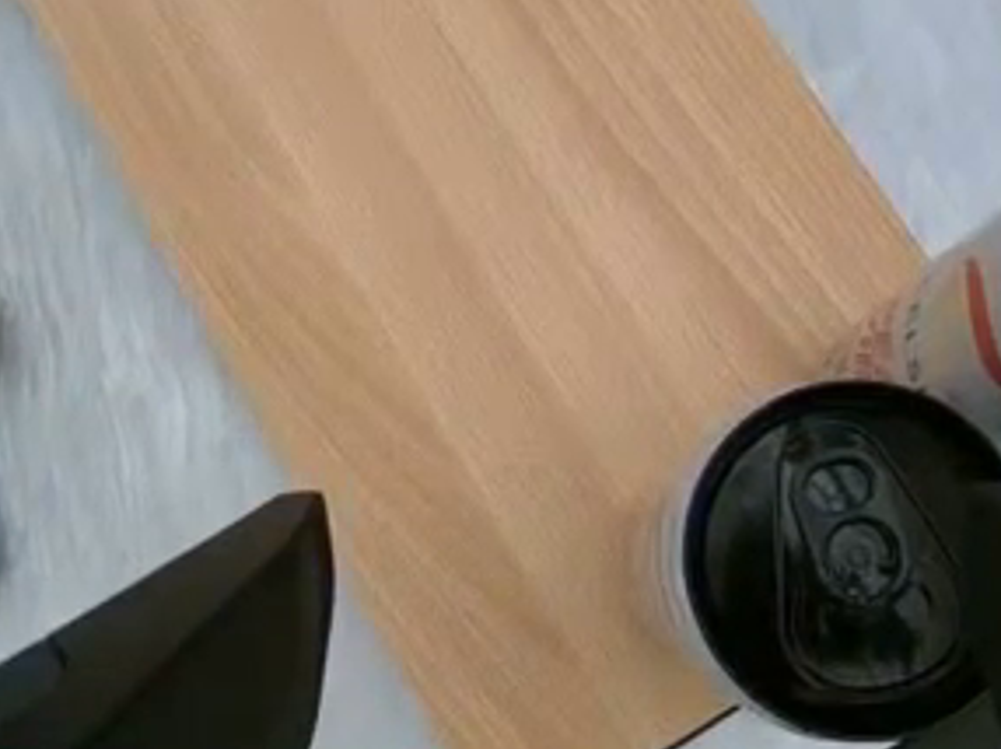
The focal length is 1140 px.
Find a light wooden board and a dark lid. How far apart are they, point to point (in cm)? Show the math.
Light wooden board: at (530, 232), depth ≈ 34.3 cm
Dark lid: at (827, 505), depth ≈ 17.4 cm
Difference in the image plane ≈ 7.7 cm
Depth difference = 34.3 - 17.4 = 16.9 cm
Straight-line distance = √(difference in the image plane² + depth difference²) = √(7.7² + 16.9²) = 18.6 cm
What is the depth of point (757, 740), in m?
0.355
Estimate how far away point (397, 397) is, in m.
0.334
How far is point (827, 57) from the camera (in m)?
0.396
